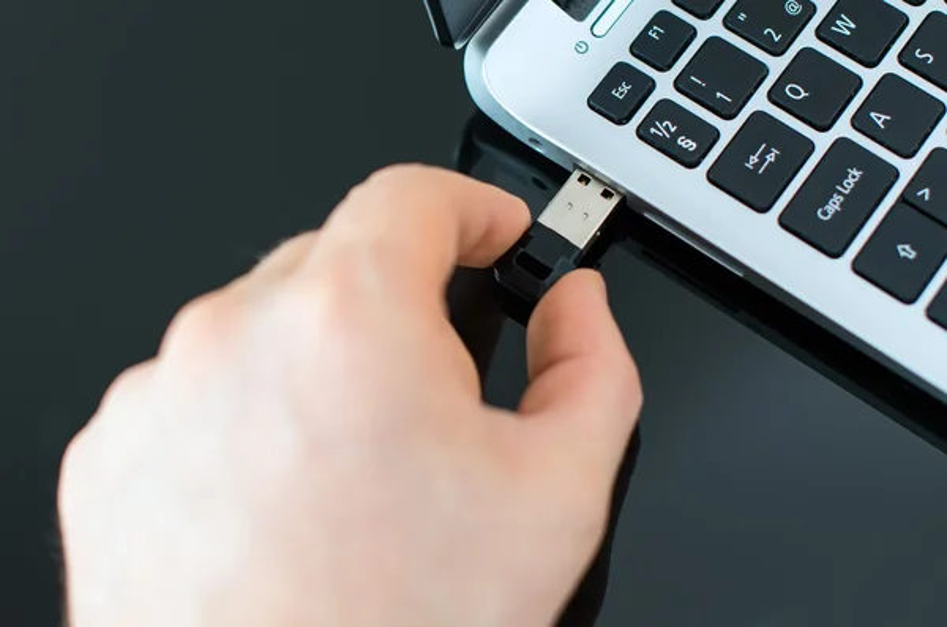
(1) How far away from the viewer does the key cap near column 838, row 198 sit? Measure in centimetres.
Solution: Roughly 31.8 centimetres
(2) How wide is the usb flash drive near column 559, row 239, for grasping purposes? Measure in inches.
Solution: Roughly 0.6 inches
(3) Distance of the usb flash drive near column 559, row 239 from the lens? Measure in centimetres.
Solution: Roughly 32.6 centimetres
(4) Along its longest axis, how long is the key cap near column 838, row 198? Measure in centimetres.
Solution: Roughly 2.2 centimetres
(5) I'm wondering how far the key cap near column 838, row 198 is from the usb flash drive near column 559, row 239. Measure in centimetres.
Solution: Roughly 5.6 centimetres
